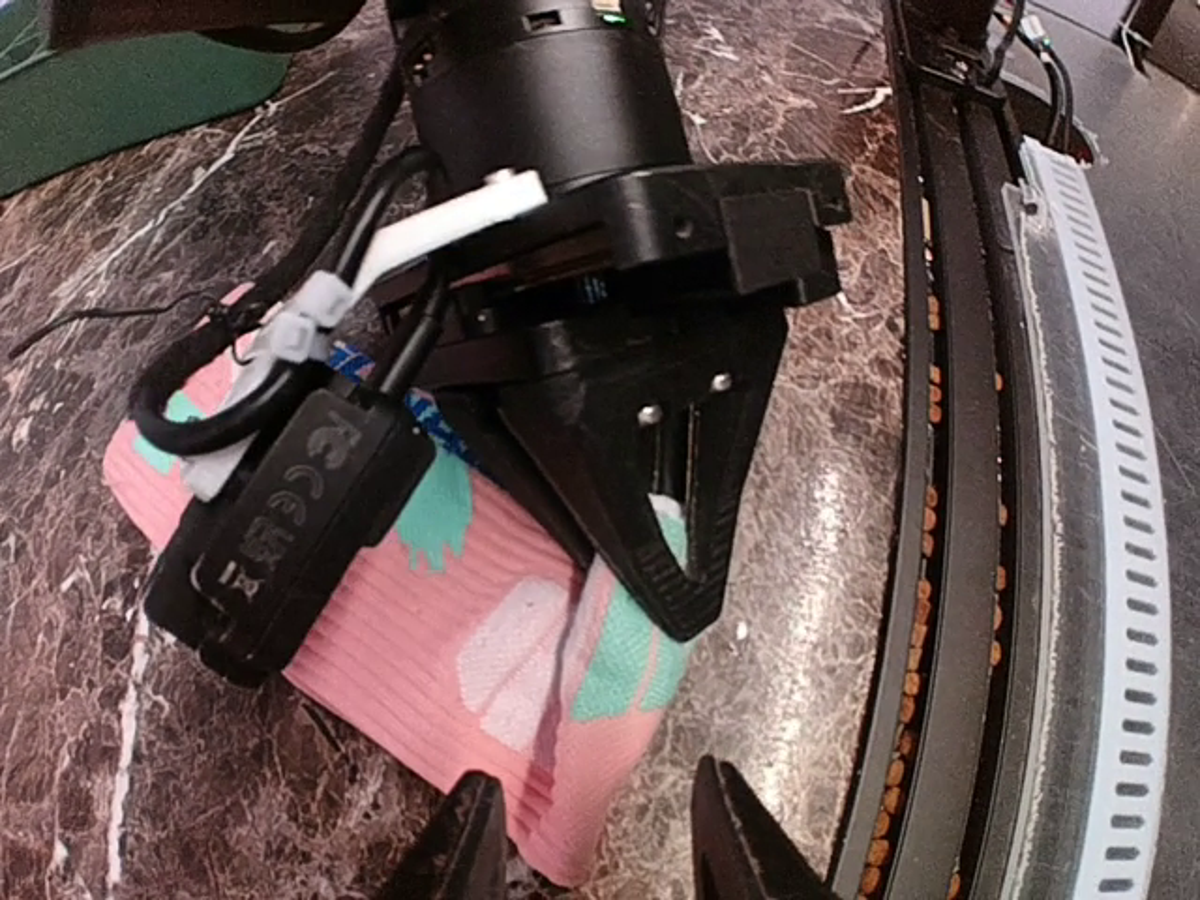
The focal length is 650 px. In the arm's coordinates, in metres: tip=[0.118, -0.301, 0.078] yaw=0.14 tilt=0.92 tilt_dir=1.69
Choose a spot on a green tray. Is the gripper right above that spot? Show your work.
Green tray: pixel (81, 104)
Spot straight below the gripper: (591, 784)
Offset right in the picture ~ -0.277 m
Offset up in the picture ~ 0.290 m
Picture right, in the arm's axes = (cos(yaw), sin(yaw)) = (cos(0.14), sin(0.14)) = (0.990, 0.140)
Picture up, in the arm's axes = (-sin(yaw), cos(yaw)) = (-0.140, 0.990)
Move = offset right * picture right + offset up * picture up = -0.277 * (0.990, 0.140) + 0.290 * (-0.140, 0.990) = (-0.315, 0.248) m
Target = tip + move = (0.118, -0.301) + (-0.315, 0.248) = (-0.197, -0.053) m
Length of the move = sqrt((-0.315)**2 + 0.248**2) = 0.401 m
Lined up (within 0.02 m)? 0.401 >= 0.02, so no
